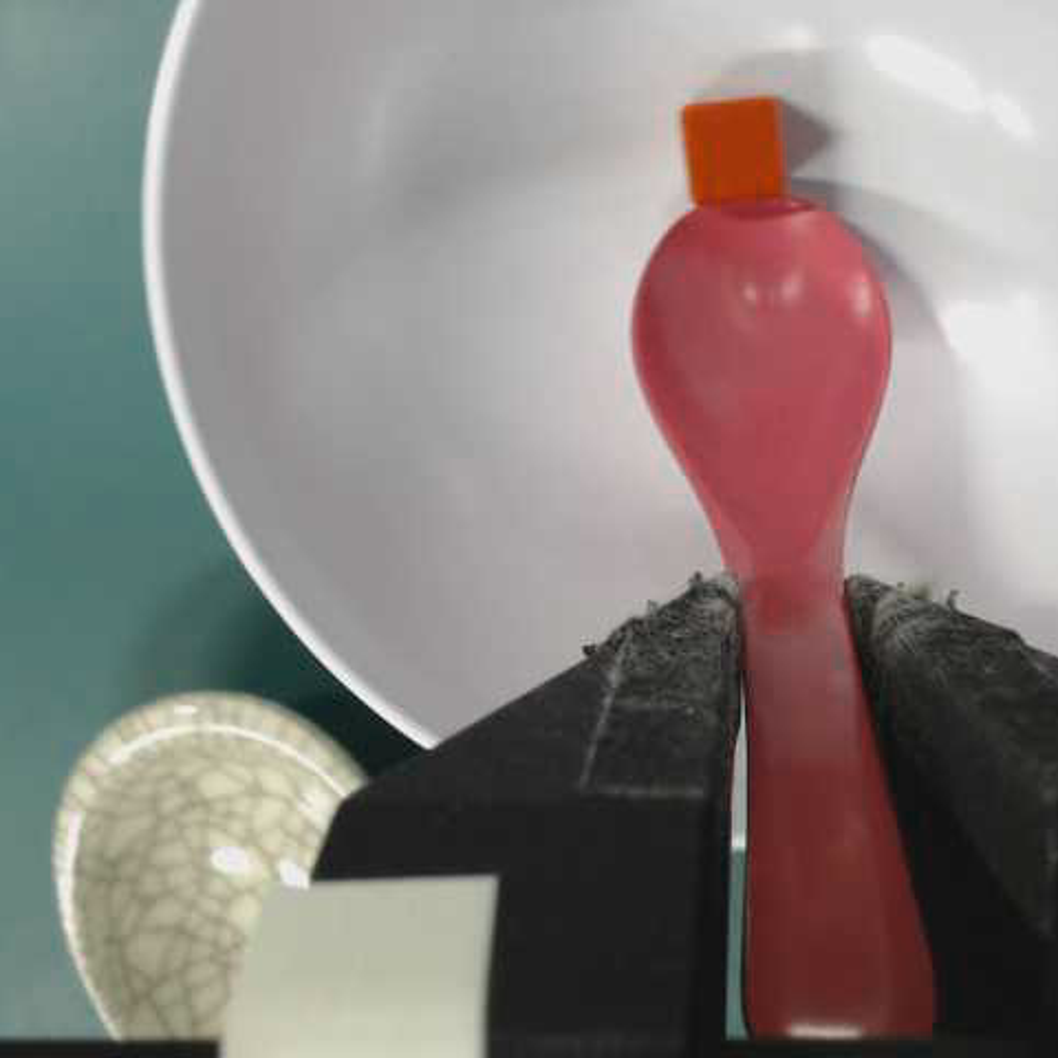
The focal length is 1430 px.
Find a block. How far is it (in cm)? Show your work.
Position in the image: (732, 148)
Endpoints: (685, 155), (784, 148)
Span in pixels = sqrt((784 - 685)^2 + (155 - 148)^2) = 99 px
Actual span ≈ 1.4 cm
Depth = focal length * actual span / span in pixels = 1430 * 1.4 / 99 = 20.2 cm
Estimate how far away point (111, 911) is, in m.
0.252
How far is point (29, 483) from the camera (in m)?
0.259
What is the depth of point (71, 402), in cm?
25.6
